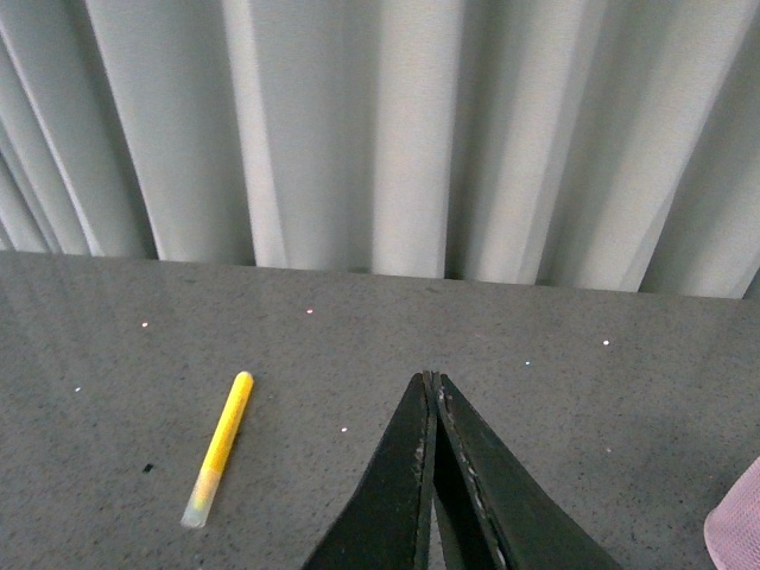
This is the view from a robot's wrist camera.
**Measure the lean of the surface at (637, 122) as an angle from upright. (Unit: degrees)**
roughly 4 degrees

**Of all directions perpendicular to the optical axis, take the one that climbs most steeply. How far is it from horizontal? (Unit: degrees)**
roughly 58 degrees

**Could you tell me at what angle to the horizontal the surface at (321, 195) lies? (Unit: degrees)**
roughly 86 degrees

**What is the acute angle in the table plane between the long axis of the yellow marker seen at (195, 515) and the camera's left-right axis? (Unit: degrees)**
roughly 87 degrees

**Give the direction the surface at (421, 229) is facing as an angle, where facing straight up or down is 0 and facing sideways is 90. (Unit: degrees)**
roughly 84 degrees

